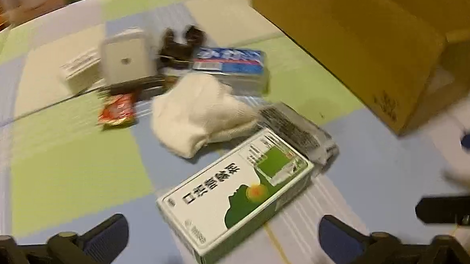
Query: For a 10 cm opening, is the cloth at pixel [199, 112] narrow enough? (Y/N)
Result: Y.
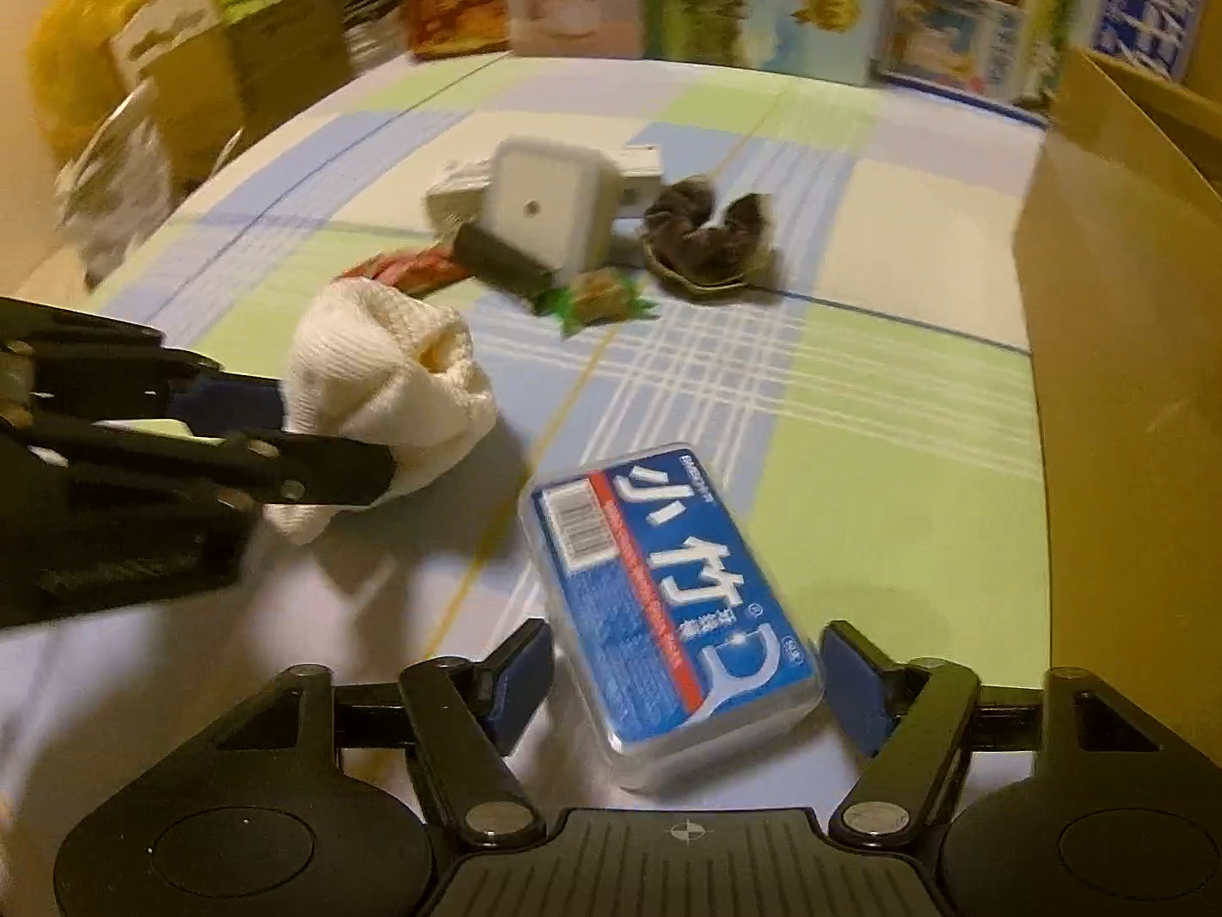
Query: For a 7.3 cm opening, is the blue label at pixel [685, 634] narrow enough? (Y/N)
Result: Y.
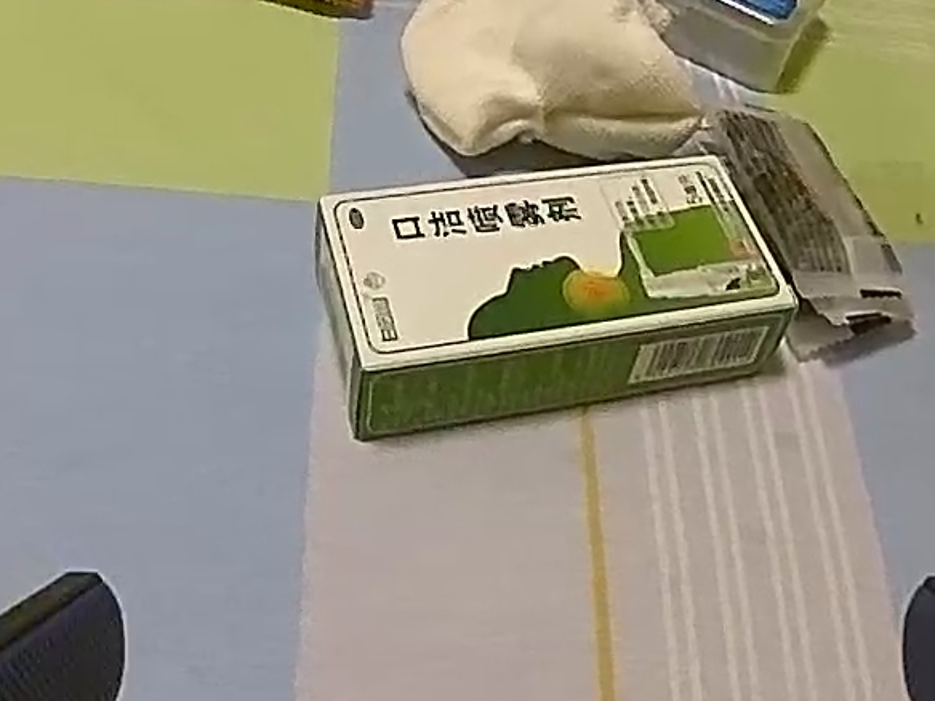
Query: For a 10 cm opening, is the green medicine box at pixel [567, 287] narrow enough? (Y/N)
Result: Y.
